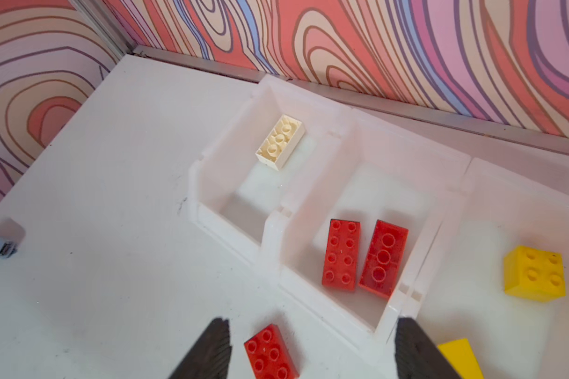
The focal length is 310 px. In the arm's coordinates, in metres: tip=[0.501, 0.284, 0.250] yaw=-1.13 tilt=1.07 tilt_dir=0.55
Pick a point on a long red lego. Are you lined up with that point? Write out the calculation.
Long red lego: pixel (389, 236)
Spot straight below the gripper: (358, 370)
Gap right in the picture ≈ 0.040 m
Gap up in the picture ≈ 0.106 m
Picture right, in the arm's axes = (cos(yaw), sin(yaw)) = (cos(-1.13), sin(-1.13)) = (0.427, -0.904)
Picture up, in the arm's axes = (-sin(yaw), cos(yaw)) = (0.904, 0.427)
Move = gap right * picture right + gap up * picture up = 0.040 * (0.427, -0.904) + 0.106 * (0.904, 0.427) = (0.113, 0.009) m
Goal = tip + move = (0.501, 0.284) + (0.113, 0.009) = (0.614, 0.293) m
Length of the move = sqrt(0.113^2 + 0.009^2) = 0.113 m
Lined up (within 0.02 m)? 0.113 >= 0.02, so no
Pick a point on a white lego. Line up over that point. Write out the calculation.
White lego: pixel (276, 148)
Spot straight below the gripper: (358, 370)
Gap right in the picture ≈ -0.087 m
Gap up in the picture ≈ 0.224 m
Picture right, in the arm's axes = (cos(yaw), sin(yaw)) = (cos(-1.13), sin(-1.13)) = (0.427, -0.904)
Picture up, in the arm's axes = (-sin(yaw), cos(yaw)) = (0.904, 0.427)
Move = gap right * picture right + gap up * picture up = -0.087 * (0.427, -0.904) + 0.224 * (0.904, 0.427) = (0.165, 0.174) m
Goal = tip + move = (0.501, 0.284) + (0.165, 0.174) = (0.666, 0.458) m
Length of the move = sqrt(0.165^2 + 0.174^2) = 0.240 m
Lined up before the move (within 0.02 m)? 0.240 >= 0.02, so no
